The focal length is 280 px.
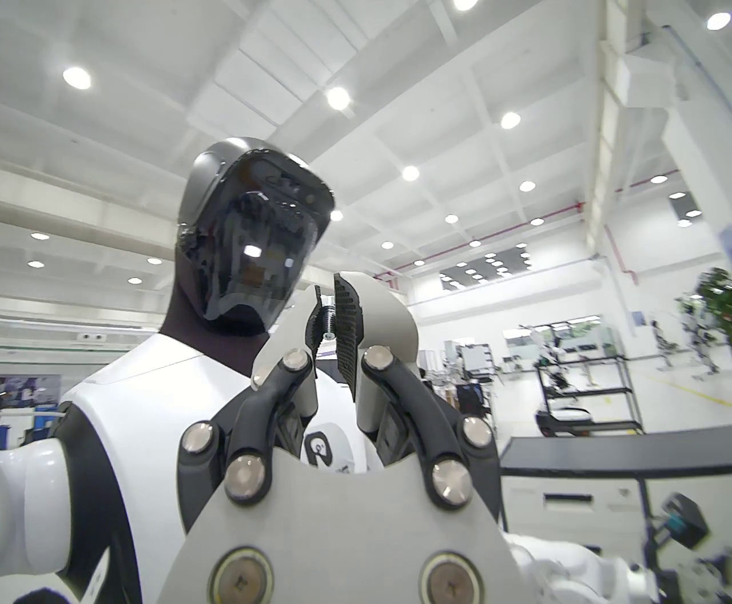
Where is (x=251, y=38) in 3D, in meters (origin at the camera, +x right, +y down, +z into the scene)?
(-1.303, -3.292, 3.400)

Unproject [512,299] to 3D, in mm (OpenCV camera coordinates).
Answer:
(3731, 179, 6351)

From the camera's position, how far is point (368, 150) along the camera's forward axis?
5.04 metres

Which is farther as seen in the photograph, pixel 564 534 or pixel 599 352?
pixel 599 352

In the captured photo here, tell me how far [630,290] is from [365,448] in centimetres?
726.4

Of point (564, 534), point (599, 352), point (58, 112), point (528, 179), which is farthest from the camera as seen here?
point (528, 179)

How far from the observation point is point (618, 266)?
17.410 feet

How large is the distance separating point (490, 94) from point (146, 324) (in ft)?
28.12

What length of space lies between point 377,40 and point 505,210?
14.665ft

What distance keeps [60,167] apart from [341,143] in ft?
15.54

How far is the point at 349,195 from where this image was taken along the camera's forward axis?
593.4 cm

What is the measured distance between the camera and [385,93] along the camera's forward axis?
13.997 feet

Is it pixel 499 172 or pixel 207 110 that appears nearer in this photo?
pixel 207 110

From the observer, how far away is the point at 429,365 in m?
6.05

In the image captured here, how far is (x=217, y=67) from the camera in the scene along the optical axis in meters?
3.62

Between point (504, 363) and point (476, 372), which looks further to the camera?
point (504, 363)

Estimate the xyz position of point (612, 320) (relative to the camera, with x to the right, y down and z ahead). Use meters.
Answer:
(5.181, 0.559, 5.171)

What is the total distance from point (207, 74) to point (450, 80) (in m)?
3.56

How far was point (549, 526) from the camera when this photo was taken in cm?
70.1

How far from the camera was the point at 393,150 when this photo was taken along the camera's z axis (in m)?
5.12

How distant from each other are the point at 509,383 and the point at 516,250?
10.937ft

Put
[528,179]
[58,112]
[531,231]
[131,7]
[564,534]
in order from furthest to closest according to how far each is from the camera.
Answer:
[531,231] > [528,179] > [58,112] > [131,7] > [564,534]

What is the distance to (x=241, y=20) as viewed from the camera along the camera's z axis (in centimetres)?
319.2
